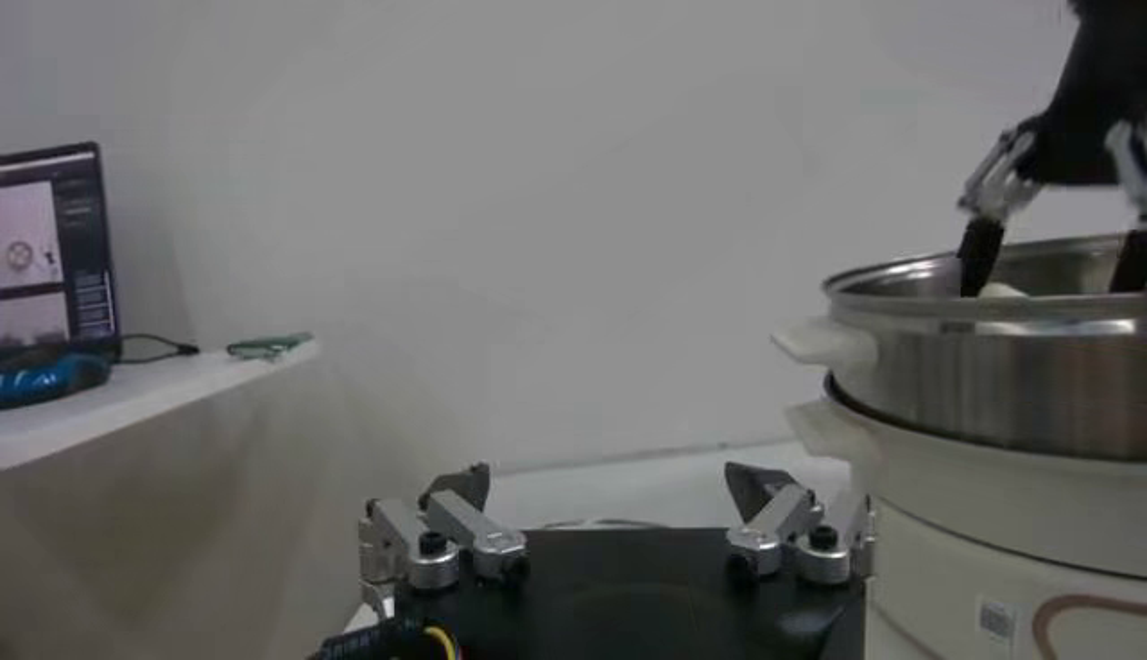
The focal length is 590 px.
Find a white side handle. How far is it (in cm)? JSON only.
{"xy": [821, 343], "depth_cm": 35.5}
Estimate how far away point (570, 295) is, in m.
0.718
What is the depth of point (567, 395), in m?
0.738
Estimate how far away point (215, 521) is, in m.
0.807
